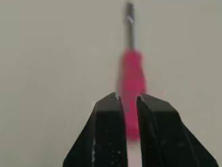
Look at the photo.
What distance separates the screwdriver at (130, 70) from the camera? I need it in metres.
0.226 metres
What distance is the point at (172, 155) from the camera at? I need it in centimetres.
6.4 centimetres
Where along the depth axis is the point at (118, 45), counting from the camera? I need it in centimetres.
25.7 centimetres
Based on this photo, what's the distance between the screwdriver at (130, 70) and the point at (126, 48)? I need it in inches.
1.5 inches
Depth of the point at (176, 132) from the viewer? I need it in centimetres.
7.0 centimetres
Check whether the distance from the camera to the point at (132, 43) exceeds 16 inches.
no
